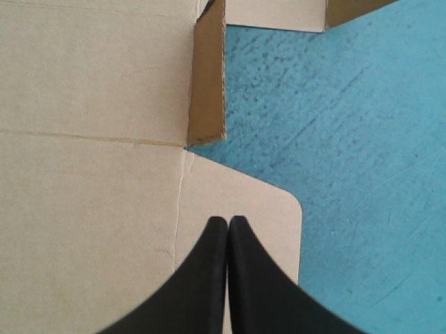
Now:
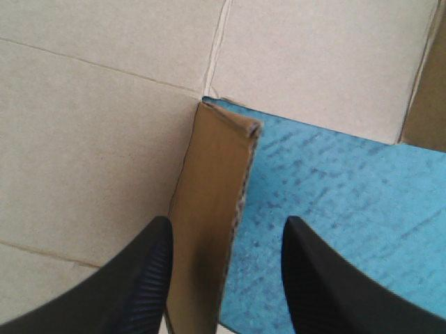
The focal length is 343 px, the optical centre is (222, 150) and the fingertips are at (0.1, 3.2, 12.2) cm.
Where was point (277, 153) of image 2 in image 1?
[251, 51]
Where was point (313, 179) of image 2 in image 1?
[277, 64]
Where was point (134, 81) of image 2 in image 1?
[153, 19]
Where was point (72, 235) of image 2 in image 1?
[129, 125]
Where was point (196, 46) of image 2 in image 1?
out of view
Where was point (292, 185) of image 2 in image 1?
[264, 70]
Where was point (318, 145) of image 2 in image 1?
[275, 41]
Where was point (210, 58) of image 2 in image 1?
out of view
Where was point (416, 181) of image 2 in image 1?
[343, 53]
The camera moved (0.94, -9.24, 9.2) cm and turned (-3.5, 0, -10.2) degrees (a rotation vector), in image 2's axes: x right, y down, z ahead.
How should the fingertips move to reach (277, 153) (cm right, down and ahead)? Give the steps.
Same point in image 1: (251, 51)
Lens distortion: small
Corrected for the turn = (251, 51) rotated by (3.5, 0, 10.2) degrees = (271, 35)
Parallax in y = 35 - 153 = -118 px
Pixels from centre = 35 - 150 = -115 px
Depth = (focal length · move down - pixels from centre · move ahead) / parallax = (343 · (-9.24) - (-115) · 9.2) / (-118) = (-3169.32 - (-1058)) / (-118) = -2111.32 / (-118) = 17.9 cm
Right of the camera = (x - centre x) · depth / focal length = (277 - 222) · 17.9 / 343 = 2.9 cm
Down from the camera = (y - centre y) · depth / focal length = (153 - 150) · 17.9 / 343 = 0.2 cm
From the fingertips = (right, down, depth) - fingertips = (2.9, 0.2, 17.9) - (0.1, 3.2, 12.2) = (2.8, -3.0, 5.7) cm
Between the fingers? no
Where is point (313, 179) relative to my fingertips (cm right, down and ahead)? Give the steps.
Same point in image 1: (277, 64)
Lens distortion: small
Corrected for the turn = (277, 64) rotated by (3.5, 0, 10.2) degrees = (294, 53)
Parallax in y = 53 - 179 = -126 px
Pixels from centre = 53 - 150 = -97 px
Depth = (focal length · move down - pixels from centre · move ahead) / parallax = (343 · (-9.24) - (-97) · 9.2) / (-126) = (-3169.32 - (-892.4)) / (-126) = -2276.92 / (-126) = 18.1 cm
Right of the camera = (x - centre x) · depth / focal length = (313 - 222) · 18.1 / 343 = 4.8 cm
Down from the camera = (y - centre y) · depth / focal length = (179 - 150) · 18.1 / 343 = 1.5 cm
From the fingertips = (right, down, depth) - fingertips = (4.8, 1.5, 18.1) - (0.1, 3.2, 12.2) = (4.7, -1.7, 5.9) cm
Between the fingers? no
